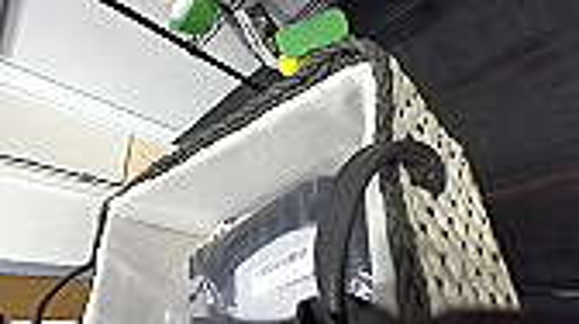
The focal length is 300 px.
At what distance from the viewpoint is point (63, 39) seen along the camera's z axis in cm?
68.6

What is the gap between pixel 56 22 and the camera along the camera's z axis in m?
0.653

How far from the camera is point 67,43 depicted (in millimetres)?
695

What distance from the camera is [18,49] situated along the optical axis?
0.697m

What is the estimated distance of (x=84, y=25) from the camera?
0.664m

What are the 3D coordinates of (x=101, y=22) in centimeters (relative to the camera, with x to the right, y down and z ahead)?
(-39.7, -31.5, 66.1)

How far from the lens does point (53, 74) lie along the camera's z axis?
0.759 m

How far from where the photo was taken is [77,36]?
68.3cm

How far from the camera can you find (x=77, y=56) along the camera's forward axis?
2.384ft

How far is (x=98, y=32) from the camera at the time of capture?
681 mm
